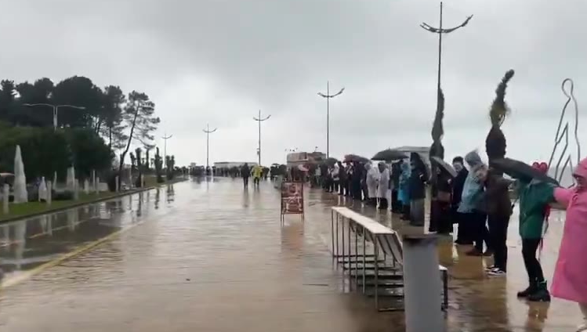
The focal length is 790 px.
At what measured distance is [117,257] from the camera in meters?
14.9

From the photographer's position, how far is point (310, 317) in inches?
350

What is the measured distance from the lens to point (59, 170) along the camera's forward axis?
41.1 meters

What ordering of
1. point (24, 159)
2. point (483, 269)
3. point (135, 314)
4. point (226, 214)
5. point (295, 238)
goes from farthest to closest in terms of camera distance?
point (24, 159) → point (226, 214) → point (295, 238) → point (483, 269) → point (135, 314)

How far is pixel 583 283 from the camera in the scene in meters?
7.57

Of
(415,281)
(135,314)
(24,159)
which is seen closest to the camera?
(415,281)

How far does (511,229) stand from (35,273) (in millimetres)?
12538

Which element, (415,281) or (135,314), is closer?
(415,281)

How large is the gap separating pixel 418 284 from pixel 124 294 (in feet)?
15.4

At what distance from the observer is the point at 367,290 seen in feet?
34.8

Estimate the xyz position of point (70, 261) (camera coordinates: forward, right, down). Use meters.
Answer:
(14.42, -4.07, 1.74)

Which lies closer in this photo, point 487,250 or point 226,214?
point 487,250

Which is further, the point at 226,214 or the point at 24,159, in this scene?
the point at 24,159

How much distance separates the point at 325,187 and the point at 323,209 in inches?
844

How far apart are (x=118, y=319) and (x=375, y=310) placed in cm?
295

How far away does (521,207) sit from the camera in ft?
31.6

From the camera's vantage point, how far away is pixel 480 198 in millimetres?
13729

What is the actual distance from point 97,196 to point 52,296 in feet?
116

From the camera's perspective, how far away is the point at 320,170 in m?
57.3

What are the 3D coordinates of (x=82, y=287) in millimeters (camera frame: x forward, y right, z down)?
(11259, -3000, 1735)

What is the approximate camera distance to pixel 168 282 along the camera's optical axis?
38.3ft

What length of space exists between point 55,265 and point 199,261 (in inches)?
98.1

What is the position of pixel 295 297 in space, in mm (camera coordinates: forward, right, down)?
(10263, 21, 1712)
